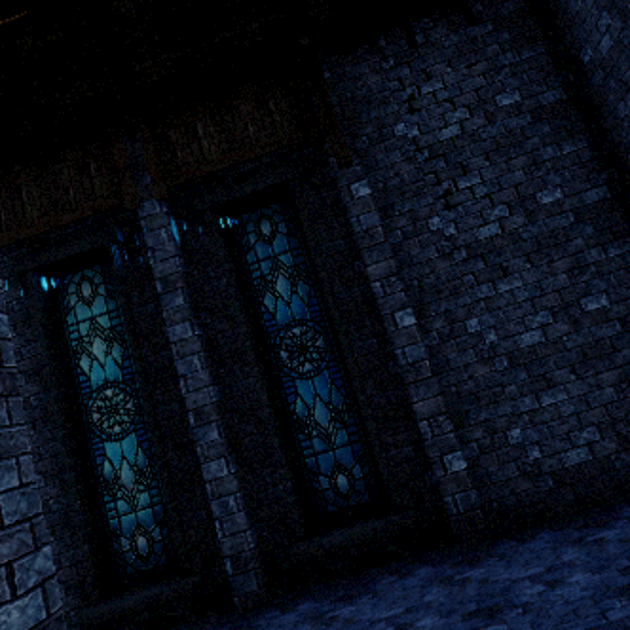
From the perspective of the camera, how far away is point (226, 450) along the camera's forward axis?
8.62 metres

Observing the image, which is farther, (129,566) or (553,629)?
(129,566)

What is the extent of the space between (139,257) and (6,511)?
5730 millimetres

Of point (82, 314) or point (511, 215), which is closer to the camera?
point (511, 215)

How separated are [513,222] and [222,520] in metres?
5.64

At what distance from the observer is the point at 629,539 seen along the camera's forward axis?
660 cm

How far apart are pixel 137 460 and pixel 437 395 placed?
4.49m

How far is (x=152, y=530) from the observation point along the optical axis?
920 centimetres

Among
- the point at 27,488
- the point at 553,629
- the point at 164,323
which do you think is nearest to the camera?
the point at 27,488

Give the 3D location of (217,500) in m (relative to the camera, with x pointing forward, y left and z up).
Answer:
(8.58, 1.31, -2.41)

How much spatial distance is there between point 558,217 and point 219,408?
5413 millimetres

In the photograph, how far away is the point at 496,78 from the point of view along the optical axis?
8.49 meters

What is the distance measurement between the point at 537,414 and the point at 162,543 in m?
5.53

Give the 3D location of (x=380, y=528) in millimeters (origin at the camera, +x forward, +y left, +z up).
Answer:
(8335, -857, -2701)

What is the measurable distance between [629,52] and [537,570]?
579 centimetres

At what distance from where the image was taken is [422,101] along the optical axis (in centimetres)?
862

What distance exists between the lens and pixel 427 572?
7.66 meters

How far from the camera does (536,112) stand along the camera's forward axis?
8.38 metres

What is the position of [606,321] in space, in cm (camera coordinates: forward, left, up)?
(806, -384, -3)

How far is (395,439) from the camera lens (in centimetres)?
856

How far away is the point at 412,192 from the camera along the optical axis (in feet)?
28.1

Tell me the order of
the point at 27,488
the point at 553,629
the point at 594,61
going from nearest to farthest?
1. the point at 27,488
2. the point at 553,629
3. the point at 594,61

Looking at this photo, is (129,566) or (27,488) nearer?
(27,488)
